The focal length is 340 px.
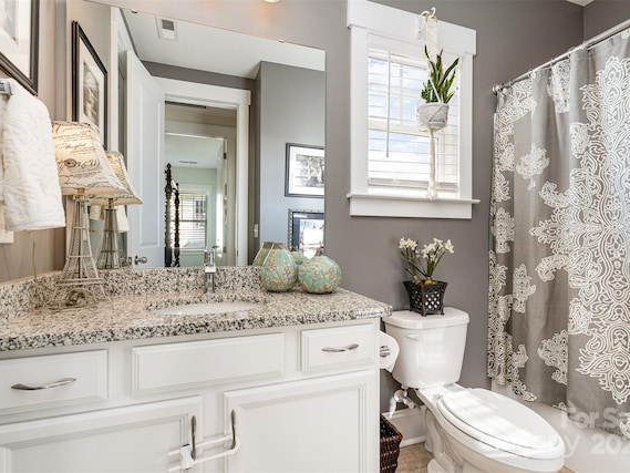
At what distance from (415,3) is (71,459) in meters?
2.36

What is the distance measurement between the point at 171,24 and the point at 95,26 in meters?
0.28

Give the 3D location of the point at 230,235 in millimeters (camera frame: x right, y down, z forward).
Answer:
(-381, -5, 1533)

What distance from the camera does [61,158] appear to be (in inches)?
40.7

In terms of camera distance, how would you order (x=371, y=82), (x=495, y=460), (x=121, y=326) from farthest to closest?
(x=371, y=82) > (x=495, y=460) > (x=121, y=326)

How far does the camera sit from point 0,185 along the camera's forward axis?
839mm

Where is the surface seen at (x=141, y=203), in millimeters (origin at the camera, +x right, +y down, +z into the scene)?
(-724, -138, 1415)

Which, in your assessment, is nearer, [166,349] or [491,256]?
[166,349]

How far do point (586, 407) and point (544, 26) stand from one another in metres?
2.21

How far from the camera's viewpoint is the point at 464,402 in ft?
4.51

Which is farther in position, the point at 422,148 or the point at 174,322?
the point at 422,148

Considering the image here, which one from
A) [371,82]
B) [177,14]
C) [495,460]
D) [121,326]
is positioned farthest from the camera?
[371,82]

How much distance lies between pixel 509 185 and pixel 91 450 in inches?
83.9

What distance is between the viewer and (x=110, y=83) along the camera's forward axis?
4.57 feet

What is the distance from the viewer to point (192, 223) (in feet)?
4.86

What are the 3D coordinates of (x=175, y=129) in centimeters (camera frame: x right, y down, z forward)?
(-60, -47, 147)

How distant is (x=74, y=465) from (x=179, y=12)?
1622mm

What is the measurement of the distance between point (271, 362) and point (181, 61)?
1.29 m

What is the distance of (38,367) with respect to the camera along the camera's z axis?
81 cm

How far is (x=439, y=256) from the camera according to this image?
5.74 ft

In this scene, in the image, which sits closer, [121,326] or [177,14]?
[121,326]

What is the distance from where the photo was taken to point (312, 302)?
4.00 feet

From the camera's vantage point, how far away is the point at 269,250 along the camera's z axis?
154 cm
